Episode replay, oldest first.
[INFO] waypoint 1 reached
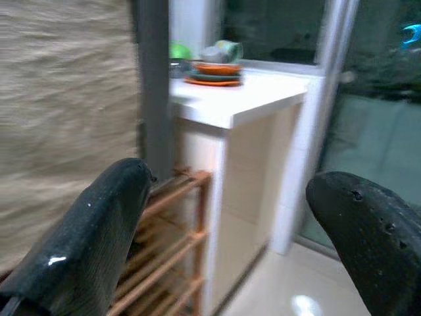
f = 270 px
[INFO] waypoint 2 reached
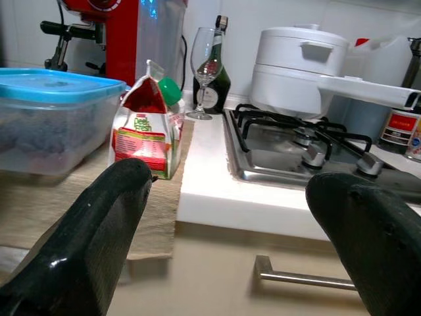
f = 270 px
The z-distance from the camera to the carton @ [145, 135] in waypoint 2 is 25.8 cm.
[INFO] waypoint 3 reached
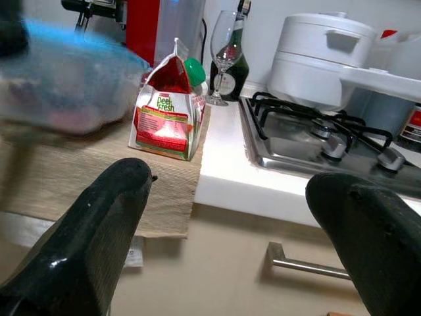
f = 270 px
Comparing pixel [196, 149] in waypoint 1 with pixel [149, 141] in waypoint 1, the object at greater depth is pixel [196, 149] in waypoint 1.
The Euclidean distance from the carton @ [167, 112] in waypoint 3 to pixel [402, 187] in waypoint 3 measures 28.6 cm.
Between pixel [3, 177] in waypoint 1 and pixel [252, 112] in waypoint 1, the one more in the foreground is pixel [3, 177] in waypoint 1.
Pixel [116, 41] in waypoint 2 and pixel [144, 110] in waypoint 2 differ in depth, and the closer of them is pixel [144, 110] in waypoint 2.
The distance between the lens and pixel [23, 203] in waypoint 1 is 32.0 cm.
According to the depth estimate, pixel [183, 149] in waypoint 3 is 26.4 cm from the camera.
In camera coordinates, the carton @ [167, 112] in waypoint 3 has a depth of 25.7 cm.
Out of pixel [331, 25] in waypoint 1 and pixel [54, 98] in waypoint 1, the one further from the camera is pixel [331, 25] in waypoint 1.
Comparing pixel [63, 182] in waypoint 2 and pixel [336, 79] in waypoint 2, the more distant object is pixel [336, 79] in waypoint 2.
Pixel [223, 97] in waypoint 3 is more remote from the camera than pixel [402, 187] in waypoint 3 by 34.9 cm.
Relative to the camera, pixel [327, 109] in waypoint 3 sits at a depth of 55.2 cm.
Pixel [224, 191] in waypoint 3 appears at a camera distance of 26.6 cm.
